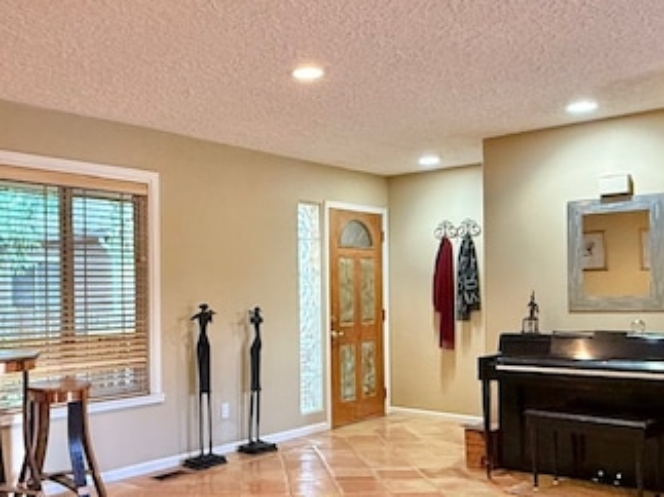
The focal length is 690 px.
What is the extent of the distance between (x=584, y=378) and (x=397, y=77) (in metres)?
2.15

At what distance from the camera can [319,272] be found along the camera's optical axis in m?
6.30

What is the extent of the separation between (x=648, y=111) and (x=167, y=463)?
13.2 ft

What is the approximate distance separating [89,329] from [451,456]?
112 inches

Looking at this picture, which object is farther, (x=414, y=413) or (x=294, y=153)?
(x=414, y=413)

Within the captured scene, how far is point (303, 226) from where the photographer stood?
6177 mm

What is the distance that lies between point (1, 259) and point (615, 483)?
4069 mm

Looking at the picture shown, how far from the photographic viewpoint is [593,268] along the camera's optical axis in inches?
197

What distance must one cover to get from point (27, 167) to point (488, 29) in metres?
2.72

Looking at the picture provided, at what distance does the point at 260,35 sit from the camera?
3.18 metres

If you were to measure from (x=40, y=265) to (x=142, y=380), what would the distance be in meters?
1.12

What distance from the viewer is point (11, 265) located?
156 inches

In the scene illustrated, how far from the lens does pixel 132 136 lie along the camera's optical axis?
471 centimetres

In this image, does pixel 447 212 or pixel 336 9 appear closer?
pixel 336 9

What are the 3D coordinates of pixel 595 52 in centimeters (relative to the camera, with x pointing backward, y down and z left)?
(-365, -95, -127)

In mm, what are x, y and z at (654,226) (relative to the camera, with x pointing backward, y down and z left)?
(-4795, -122, -2069)

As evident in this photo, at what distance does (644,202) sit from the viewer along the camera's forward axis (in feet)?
15.9

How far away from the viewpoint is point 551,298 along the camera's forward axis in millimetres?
5142

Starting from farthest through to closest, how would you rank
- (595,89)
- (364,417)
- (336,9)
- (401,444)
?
(364,417)
(401,444)
(595,89)
(336,9)

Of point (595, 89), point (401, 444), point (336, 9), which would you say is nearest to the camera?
point (336, 9)

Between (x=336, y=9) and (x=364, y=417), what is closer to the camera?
(x=336, y=9)

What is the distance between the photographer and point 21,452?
392 cm

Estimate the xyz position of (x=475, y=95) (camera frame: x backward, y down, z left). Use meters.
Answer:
(-4.32, -0.90, -0.83)
